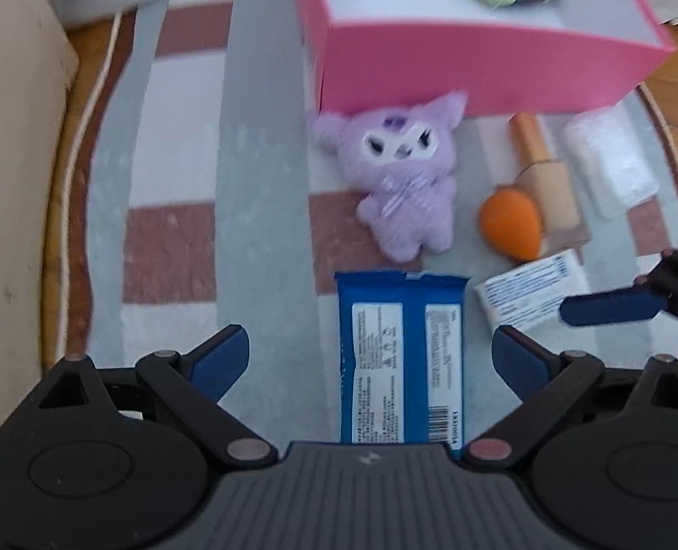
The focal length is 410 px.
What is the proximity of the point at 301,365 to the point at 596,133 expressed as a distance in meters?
0.29

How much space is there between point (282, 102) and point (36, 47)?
21.0 centimetres

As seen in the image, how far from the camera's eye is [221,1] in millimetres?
309

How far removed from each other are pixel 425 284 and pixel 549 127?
0.19 metres

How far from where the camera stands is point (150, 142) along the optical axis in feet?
0.90

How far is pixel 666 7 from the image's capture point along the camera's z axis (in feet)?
1.00

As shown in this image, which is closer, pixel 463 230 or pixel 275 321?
pixel 275 321

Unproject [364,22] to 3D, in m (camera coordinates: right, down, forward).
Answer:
(0.011, -0.127, 0.180)

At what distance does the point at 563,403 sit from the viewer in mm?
70

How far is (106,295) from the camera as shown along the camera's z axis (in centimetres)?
24.7

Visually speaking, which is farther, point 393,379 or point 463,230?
point 463,230

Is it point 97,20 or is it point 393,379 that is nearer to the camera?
point 393,379

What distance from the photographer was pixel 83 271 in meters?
0.25

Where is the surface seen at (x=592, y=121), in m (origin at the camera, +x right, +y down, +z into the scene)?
(0.212, -0.125, 0.280)

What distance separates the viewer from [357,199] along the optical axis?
27.5 centimetres

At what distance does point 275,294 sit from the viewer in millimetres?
257

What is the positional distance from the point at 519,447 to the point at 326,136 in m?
0.23

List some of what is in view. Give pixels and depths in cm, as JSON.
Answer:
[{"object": "pink box", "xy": [474, 65], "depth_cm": 22.7}, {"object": "small white packet", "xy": [532, 291], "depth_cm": 24.7}, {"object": "blue snack packet", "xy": [400, 360], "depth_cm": 23.5}, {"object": "tan bottle", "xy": [548, 176], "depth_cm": 25.7}, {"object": "checked rug", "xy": [170, 170], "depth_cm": 27.0}, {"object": "white folded cloth", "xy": [609, 159], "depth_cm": 27.1}]
